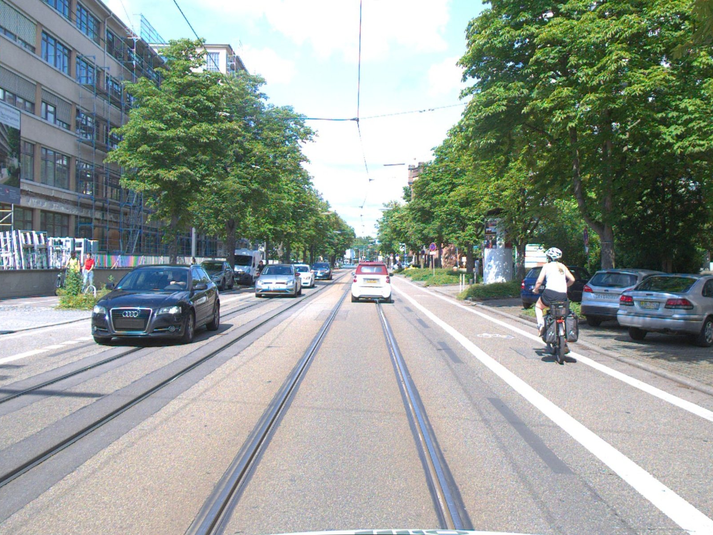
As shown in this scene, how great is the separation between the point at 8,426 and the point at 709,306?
13.1m

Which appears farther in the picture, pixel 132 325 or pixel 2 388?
pixel 132 325

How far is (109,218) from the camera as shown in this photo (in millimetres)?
62296

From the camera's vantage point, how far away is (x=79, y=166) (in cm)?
5429

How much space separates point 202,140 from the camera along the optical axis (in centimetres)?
3250

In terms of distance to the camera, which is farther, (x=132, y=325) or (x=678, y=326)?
(x=678, y=326)

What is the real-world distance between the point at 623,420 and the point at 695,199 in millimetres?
21089

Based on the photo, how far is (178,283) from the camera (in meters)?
14.8

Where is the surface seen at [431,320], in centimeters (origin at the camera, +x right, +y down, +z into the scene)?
(207, 138, 1977)

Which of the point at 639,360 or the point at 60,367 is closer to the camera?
the point at 60,367

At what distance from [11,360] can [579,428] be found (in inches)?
337

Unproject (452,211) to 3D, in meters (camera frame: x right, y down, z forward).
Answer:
(6.83, -3.75, 50.86)

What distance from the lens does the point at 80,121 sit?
179ft

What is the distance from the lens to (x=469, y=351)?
13.0 meters

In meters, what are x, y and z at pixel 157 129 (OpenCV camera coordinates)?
(-8.50, -5.59, 30.92)

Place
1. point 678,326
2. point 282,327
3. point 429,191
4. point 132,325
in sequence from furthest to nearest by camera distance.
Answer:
point 429,191, point 282,327, point 678,326, point 132,325

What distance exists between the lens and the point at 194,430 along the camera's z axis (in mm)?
6525

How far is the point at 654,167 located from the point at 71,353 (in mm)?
21003

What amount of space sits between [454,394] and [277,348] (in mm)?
4864

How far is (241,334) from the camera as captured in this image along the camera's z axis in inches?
608

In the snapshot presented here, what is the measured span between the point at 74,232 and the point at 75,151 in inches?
230

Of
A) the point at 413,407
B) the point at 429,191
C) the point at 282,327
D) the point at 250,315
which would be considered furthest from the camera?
the point at 429,191

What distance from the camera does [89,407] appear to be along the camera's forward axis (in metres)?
7.66
